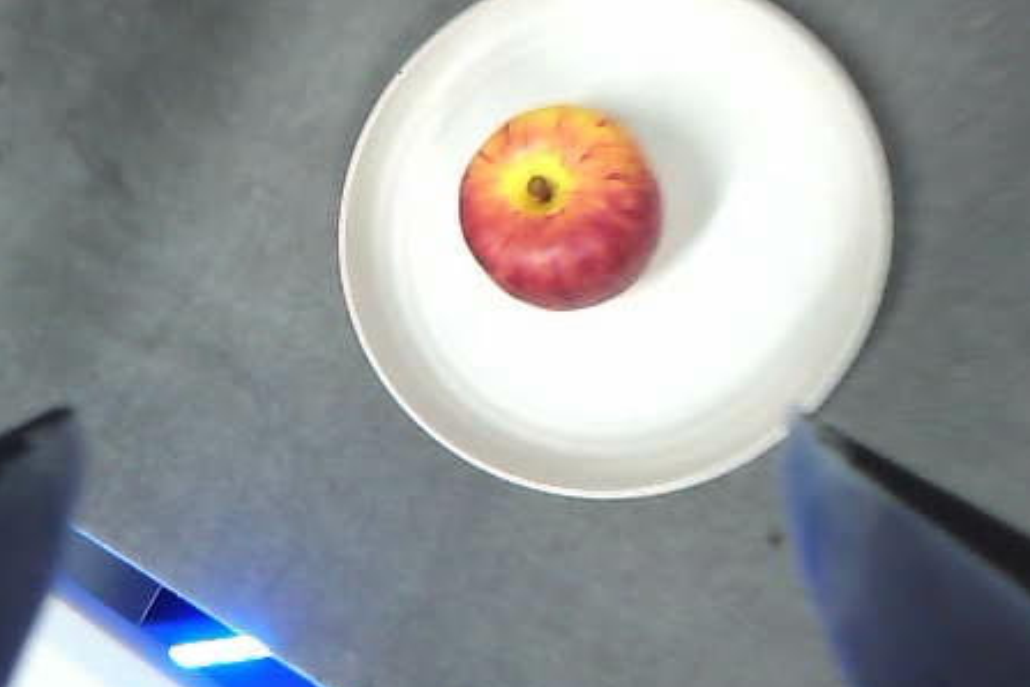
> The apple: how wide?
0.067m
